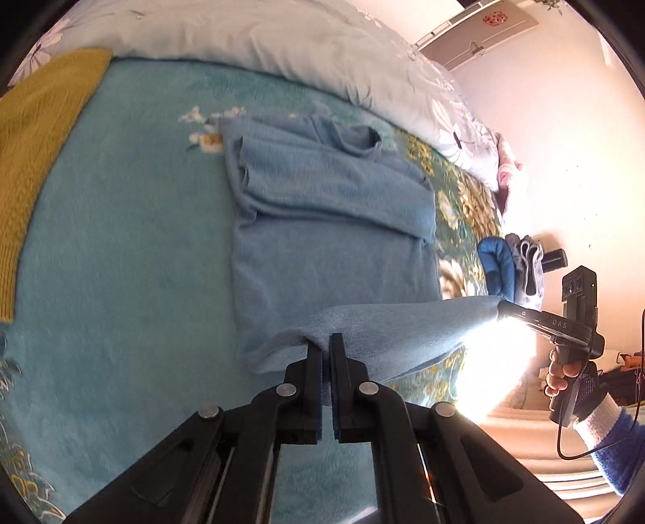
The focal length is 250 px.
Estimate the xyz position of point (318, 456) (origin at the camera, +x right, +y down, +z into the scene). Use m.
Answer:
(-0.003, 0.201, 0.224)

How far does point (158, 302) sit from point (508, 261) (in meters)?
0.625

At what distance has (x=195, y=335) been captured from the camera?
19.0cm

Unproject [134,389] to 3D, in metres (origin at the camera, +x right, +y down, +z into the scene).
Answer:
(-0.158, 0.096, 0.148)

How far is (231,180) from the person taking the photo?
0.238m

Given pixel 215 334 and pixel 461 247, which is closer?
pixel 215 334

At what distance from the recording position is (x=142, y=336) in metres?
0.165

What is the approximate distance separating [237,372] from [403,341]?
146mm

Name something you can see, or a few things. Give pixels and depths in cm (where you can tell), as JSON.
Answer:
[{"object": "pale floral duvet", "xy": [281, 36]}, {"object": "light blue knitted sweater", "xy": [322, 225], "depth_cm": 28.3}, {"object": "mustard knitted garment", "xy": [36, 161]}]

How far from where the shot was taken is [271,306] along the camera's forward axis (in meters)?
0.231

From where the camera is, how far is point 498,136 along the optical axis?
31.48 inches

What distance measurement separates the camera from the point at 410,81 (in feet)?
1.425

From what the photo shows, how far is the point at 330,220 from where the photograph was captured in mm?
291

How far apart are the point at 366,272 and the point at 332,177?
0.132 metres

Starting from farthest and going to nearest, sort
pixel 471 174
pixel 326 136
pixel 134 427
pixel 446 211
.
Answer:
pixel 471 174, pixel 446 211, pixel 326 136, pixel 134 427

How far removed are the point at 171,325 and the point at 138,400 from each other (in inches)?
3.01

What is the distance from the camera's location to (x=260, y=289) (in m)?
0.230

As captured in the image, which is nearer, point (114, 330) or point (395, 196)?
point (114, 330)
